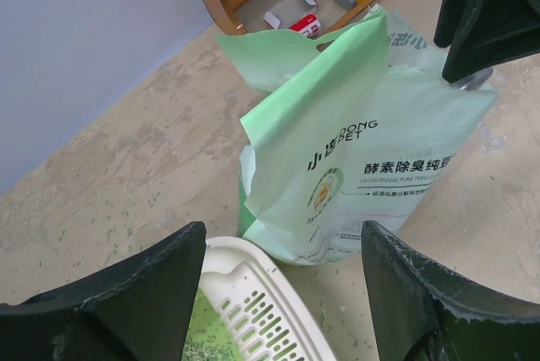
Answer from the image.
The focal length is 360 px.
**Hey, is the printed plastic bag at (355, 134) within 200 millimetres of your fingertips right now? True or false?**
true

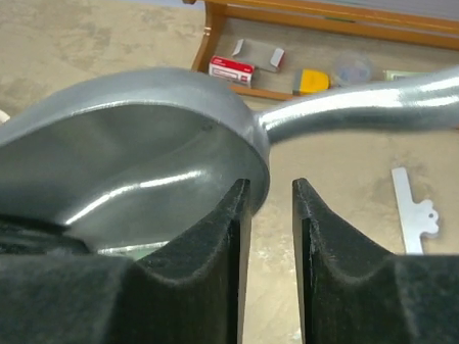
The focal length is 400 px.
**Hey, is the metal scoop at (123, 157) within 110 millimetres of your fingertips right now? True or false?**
true

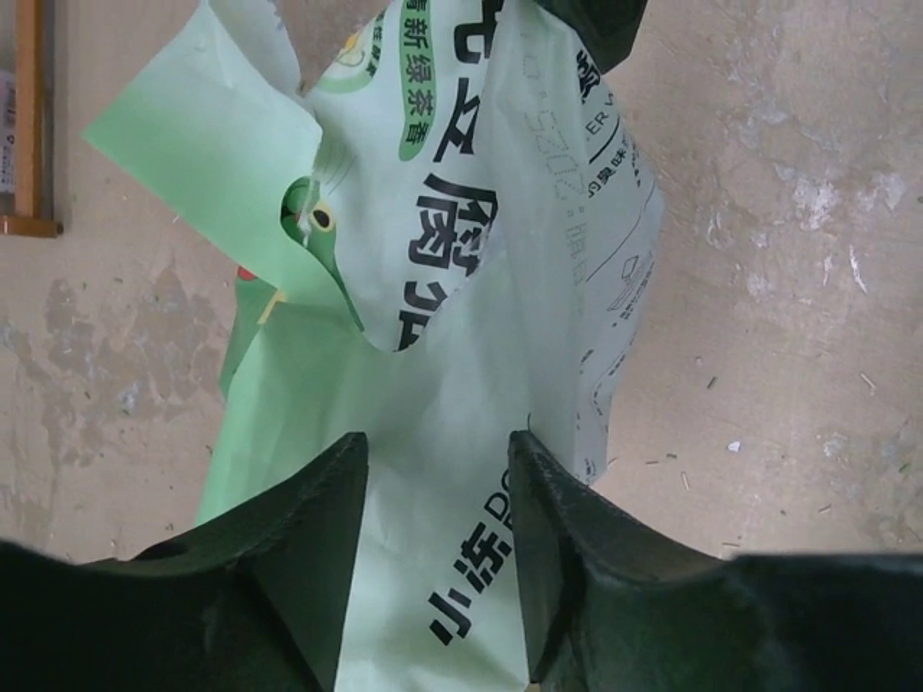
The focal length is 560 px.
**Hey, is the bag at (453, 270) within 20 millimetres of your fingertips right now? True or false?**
false

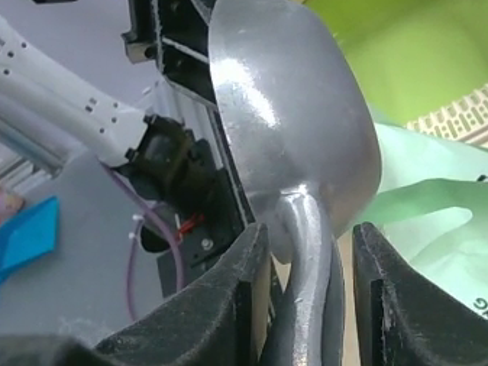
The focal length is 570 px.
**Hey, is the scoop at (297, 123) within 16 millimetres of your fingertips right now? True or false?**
false

